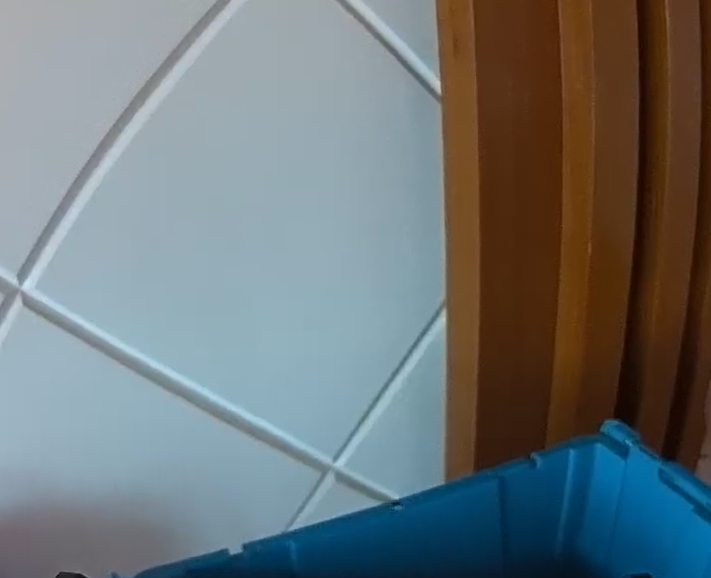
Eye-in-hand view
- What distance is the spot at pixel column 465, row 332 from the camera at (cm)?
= 65.1
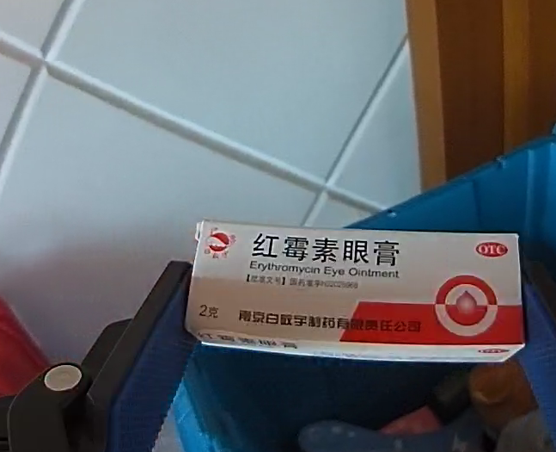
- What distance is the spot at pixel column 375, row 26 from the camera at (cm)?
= 67.0
